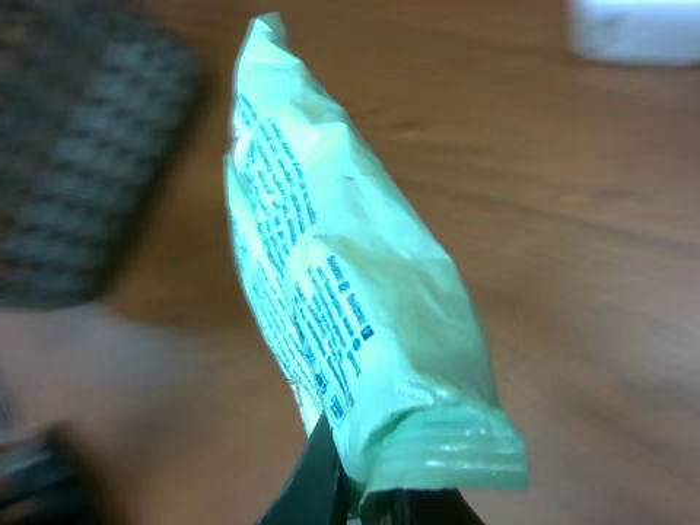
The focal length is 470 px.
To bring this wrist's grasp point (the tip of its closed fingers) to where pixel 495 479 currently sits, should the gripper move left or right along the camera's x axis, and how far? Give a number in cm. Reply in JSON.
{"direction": "right", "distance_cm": 1.7}

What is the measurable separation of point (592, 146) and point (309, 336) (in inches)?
12.88

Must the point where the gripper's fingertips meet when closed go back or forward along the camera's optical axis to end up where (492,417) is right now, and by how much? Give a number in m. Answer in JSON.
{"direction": "back", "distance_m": 0.024}

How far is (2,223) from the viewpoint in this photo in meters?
0.46

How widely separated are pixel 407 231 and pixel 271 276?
0.03 m

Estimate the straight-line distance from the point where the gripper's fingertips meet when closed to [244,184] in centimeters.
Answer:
6.3

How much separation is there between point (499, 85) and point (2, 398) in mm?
694

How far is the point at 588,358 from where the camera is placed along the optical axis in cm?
30.5

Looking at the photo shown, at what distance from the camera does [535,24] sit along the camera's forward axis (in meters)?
0.39

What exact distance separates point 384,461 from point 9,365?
72.4 cm

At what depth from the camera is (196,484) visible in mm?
435

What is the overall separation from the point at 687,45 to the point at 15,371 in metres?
0.78

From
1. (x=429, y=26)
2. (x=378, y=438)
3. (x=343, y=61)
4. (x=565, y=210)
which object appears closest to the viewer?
(x=378, y=438)

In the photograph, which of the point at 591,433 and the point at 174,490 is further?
the point at 174,490

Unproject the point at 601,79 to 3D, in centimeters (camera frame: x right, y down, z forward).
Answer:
(19.0, -13.8, 34.6)

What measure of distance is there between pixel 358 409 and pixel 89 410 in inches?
21.91

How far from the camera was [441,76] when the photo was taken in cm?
41.8

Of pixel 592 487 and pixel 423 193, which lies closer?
pixel 592 487

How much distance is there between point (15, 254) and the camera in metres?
0.48

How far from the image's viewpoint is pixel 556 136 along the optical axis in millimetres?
352

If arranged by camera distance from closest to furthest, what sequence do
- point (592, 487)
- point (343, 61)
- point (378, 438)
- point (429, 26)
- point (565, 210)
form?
point (378, 438), point (592, 487), point (565, 210), point (429, 26), point (343, 61)

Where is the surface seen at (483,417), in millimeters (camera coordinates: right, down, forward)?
(20, 23, 70)

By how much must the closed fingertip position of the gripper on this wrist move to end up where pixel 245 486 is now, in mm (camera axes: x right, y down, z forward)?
(-93, 158, 314)

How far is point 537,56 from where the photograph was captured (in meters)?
0.38

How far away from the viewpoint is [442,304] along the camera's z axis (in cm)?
8.4

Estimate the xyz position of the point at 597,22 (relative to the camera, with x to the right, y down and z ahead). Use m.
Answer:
(0.174, -0.169, 0.322)

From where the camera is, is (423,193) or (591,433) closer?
(591,433)
